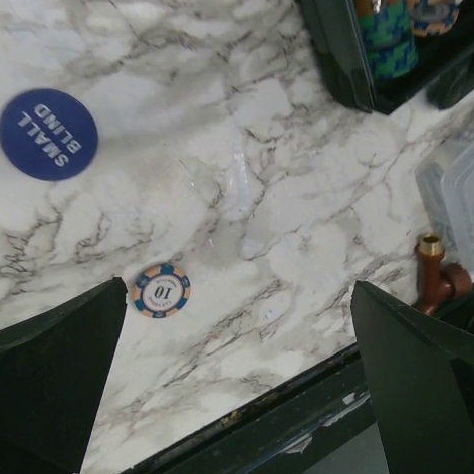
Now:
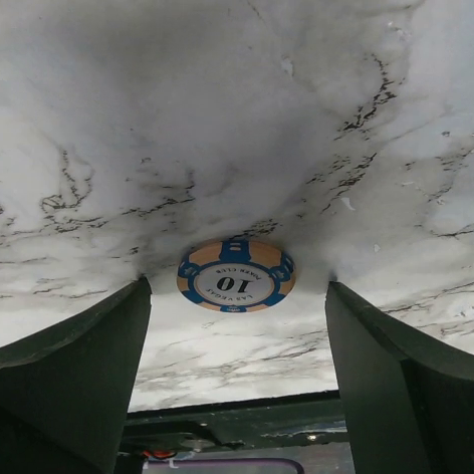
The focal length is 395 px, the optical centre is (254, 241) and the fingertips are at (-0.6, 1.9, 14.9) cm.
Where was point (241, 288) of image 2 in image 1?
[166, 295]
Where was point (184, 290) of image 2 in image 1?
[136, 299]
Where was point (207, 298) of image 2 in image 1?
[147, 306]
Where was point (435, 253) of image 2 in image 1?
[246, 271]
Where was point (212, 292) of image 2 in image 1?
[150, 300]
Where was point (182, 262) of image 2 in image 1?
[138, 279]
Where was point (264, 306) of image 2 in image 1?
[176, 310]
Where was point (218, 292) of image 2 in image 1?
[153, 300]
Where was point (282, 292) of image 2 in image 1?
[185, 297]
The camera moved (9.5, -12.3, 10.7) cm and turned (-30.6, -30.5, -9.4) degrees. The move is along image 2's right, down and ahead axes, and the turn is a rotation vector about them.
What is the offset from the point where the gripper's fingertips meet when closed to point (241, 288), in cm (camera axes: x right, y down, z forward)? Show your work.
Same point in image 1: (166, 295)
Lens distortion: small
Without the rotation = (166, 295) rotated by (30.6, 30.5, 9.4) degrees = (399, 71)
Parallax in y = 71 - 288 = -217 px
Pixels from centre = 71 - 241 = -170 px
Depth = (focal length · move down - pixels from centre · move ahead) / parallax = (395 · (-12.3) - (-170) · 10.7) / (-217) = (-4858.5 - (-1819)) / (-217) = -3039.5 / (-217) = 14.0 cm
Right of the camera = (x - centre x) · depth / focal length = (241 - 254) · 14.0 / 395 = -0.5 cm
Down from the camera = (y - centre y) · depth / focal length = (288 - 241) · 14.0 / 395 = 1.7 cm
Offset = (right, down, depth) - fingertips = (-0.5, 1.7, 14.0) - (-0.6, 1.9, 14.9) = (0.1, -0.2, -0.9) cm
If I closed now, would that point be between the fingertips? yes
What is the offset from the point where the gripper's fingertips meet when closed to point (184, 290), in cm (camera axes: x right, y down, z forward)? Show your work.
Same point in image 1: (136, 299)
Lens distortion: small
Without the rotation = (136, 299) rotated by (30.6, 30.5, 9.4) degrees = (366, 72)
Parallax in y = 72 - 290 = -218 px
Pixels from centre = 72 - 241 = -169 px
Depth = (focal length · move down - pixels from centre · move ahead) / parallax = (395 · (-12.3) - (-169) · 10.7) / (-218) = (-4858.5 - (-1808.3)) / (-218) = -3050.2 / (-218) = 14.0 cm
Right of the camera = (x - centre x) · depth / focal length = (184 - 254) · 14.0 / 395 = -2.5 cm
Down from the camera = (y - centre y) · depth / focal length = (290 - 241) · 14.0 / 395 = 1.7 cm
Offset = (right, down, depth) - fingertips = (-2.5, 1.7, 14.0) - (-0.6, 1.9, 14.9) = (-1.9, -0.2, -0.9) cm
If I closed now, would that point be between the fingertips? yes
